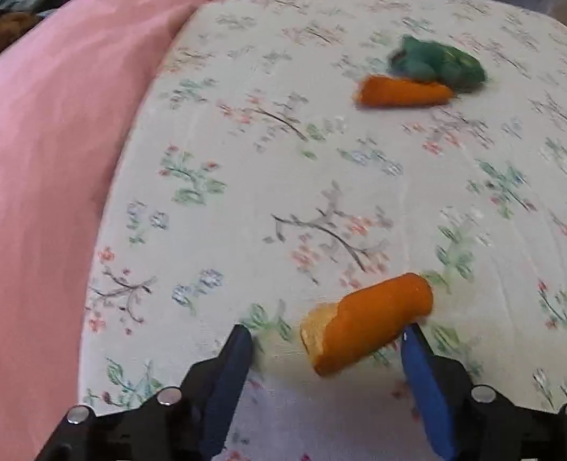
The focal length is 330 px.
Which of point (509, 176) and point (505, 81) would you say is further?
point (505, 81)

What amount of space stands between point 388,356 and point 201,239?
96 millimetres

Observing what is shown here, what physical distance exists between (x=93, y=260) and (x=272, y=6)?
11.46 inches

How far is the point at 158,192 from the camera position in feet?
0.55

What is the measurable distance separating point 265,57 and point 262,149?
0.339 ft

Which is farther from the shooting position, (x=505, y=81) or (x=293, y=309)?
(x=505, y=81)

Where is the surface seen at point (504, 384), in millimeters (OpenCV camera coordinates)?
(85, 60, 97)

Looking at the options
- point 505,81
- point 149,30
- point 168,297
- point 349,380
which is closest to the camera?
point 349,380

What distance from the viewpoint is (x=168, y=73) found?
233mm

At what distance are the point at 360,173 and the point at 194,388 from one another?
123 millimetres

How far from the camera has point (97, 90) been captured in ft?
0.67

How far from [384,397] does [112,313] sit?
122 mm

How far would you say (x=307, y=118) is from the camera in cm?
18.5

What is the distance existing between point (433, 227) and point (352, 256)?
41mm

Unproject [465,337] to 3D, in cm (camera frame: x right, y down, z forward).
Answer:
(7.1, 4.2, 11.0)

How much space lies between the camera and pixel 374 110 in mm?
183

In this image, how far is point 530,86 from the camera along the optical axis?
0.622 feet

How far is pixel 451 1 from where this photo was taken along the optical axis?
0.27m

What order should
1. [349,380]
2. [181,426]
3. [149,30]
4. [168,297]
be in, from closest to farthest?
1. [181,426]
2. [349,380]
3. [168,297]
4. [149,30]

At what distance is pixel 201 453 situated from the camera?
0.202ft

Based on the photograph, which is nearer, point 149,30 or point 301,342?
point 301,342

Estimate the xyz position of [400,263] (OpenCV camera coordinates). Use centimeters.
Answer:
(4.9, 1.4, 13.1)

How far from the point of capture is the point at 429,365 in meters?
0.08
